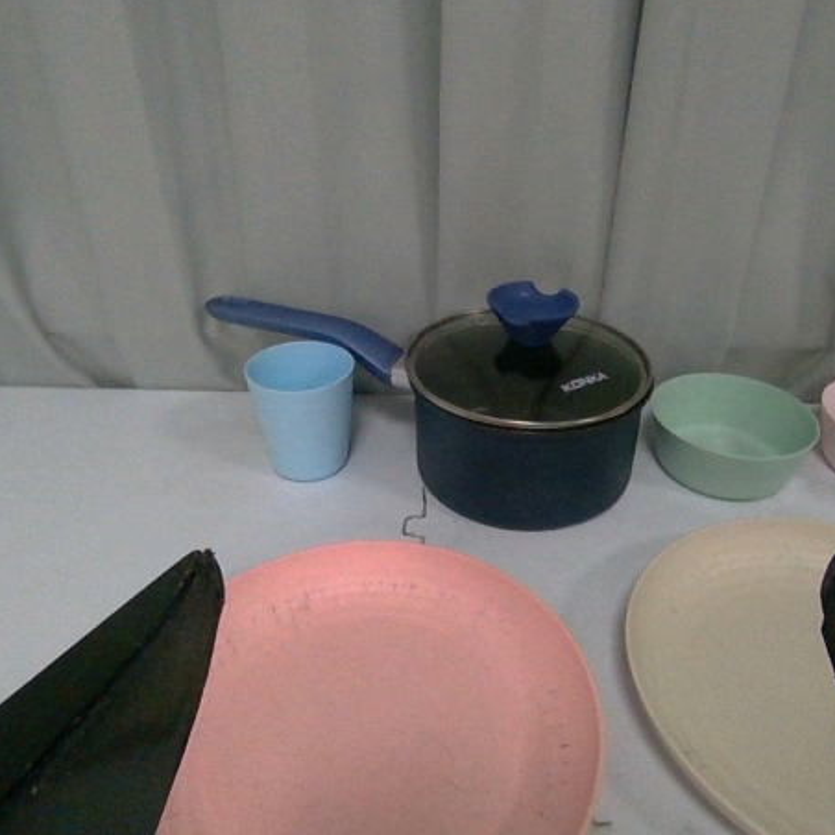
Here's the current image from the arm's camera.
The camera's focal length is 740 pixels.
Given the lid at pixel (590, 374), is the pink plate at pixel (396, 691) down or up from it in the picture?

down

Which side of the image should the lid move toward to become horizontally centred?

left

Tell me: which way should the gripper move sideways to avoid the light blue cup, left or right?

right

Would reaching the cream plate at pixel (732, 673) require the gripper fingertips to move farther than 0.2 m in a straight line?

yes

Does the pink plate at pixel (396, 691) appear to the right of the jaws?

no

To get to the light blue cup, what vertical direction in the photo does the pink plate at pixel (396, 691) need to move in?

up

